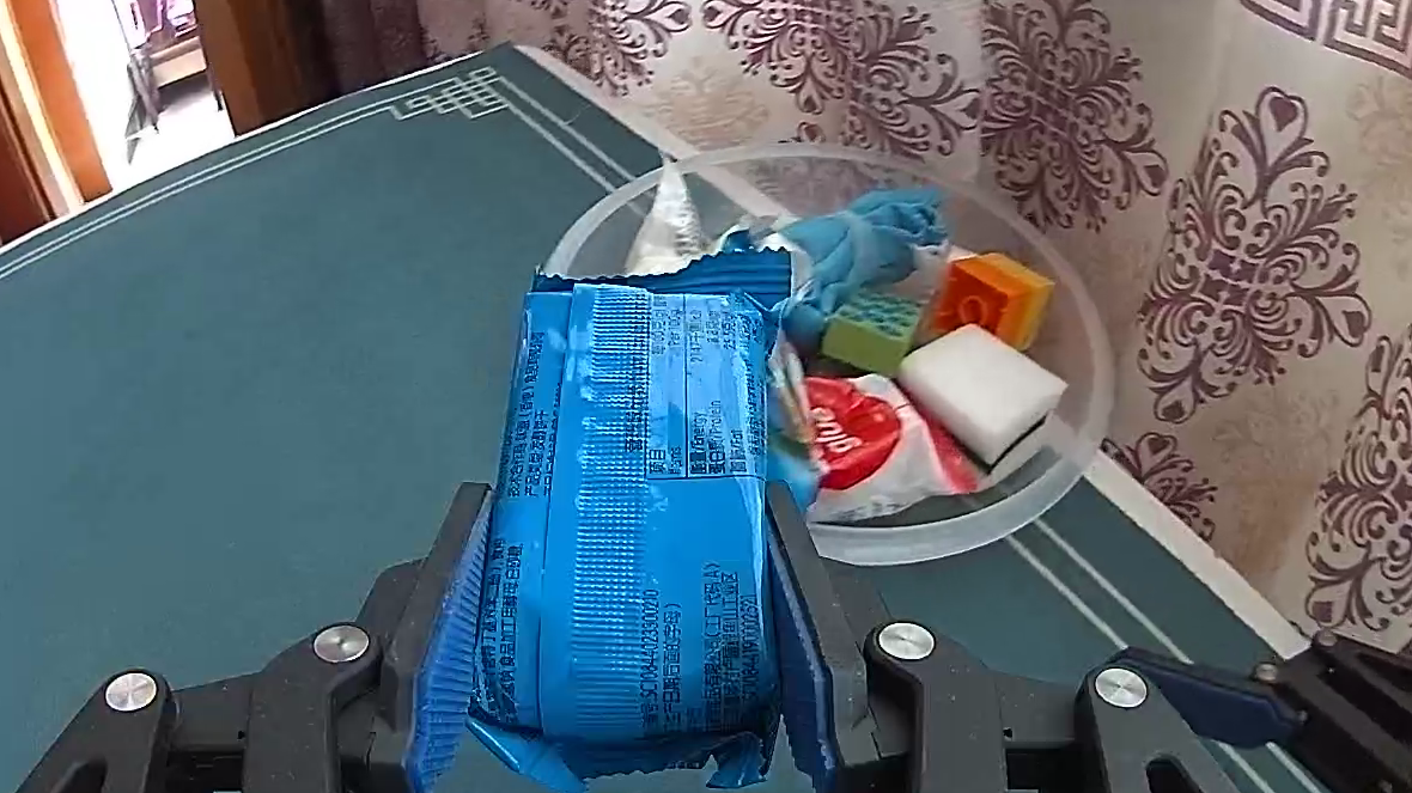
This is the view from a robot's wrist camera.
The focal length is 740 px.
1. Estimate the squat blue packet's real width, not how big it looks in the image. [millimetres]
Roughly 41mm
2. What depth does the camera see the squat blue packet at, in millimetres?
Roughly 98mm
